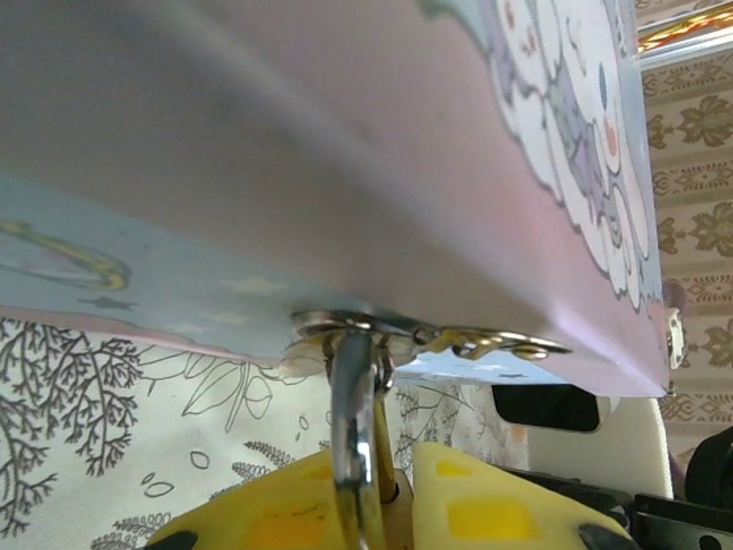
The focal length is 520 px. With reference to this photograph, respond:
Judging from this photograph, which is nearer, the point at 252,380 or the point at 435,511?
the point at 435,511

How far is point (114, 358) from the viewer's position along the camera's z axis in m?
0.09

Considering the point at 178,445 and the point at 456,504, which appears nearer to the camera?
the point at 456,504

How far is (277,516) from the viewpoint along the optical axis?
0.228 feet

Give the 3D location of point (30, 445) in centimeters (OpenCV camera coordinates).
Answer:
(-5.1, 2.6, 7.9)

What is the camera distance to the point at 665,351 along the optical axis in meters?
0.12

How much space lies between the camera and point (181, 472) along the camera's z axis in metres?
0.10

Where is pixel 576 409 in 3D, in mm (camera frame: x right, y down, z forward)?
(73, 47, 176)

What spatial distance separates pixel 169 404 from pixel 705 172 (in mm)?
721

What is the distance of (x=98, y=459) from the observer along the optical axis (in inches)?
3.44

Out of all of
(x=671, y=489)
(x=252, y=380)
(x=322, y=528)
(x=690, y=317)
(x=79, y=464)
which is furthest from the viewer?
(x=690, y=317)

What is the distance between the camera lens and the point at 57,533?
0.08 meters

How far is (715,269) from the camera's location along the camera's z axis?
607 mm

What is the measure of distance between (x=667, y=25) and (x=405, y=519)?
1.211 ft

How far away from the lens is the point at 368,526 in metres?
0.06

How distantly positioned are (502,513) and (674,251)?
0.68 metres

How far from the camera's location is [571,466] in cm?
19.2

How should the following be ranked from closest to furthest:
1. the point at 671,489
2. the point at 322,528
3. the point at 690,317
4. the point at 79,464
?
the point at 322,528
the point at 79,464
the point at 671,489
the point at 690,317

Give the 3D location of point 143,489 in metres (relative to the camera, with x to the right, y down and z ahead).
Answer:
(-0.041, 0.039, 0.094)

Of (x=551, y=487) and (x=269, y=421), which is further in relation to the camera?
(x=551, y=487)

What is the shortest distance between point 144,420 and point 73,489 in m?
0.02

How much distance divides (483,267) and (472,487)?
0.125 ft

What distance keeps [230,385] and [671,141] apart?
717 mm
